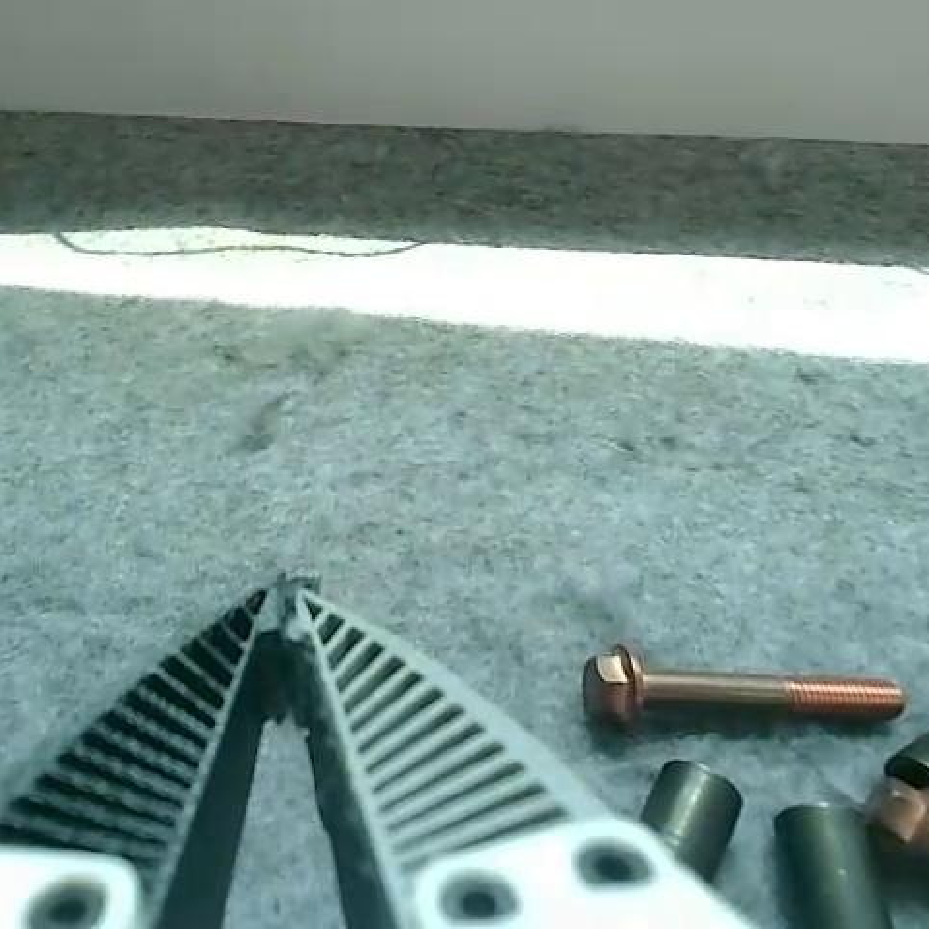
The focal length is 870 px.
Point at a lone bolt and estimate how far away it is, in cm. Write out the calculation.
Position in the image: (746, 689)
Edge pixels: (582, 679), (886, 719)
Apparent span = √((886 - 582)² + (719 - 679)²) = 307 px
Actual span ≈ 7.4 cm
Distance from the camera = focal length · actual span / apparent span = 870 · 7.4 / 307 = 21.0 cm
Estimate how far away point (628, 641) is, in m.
0.23
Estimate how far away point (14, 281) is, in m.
0.35
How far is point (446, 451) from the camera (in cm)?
27.9
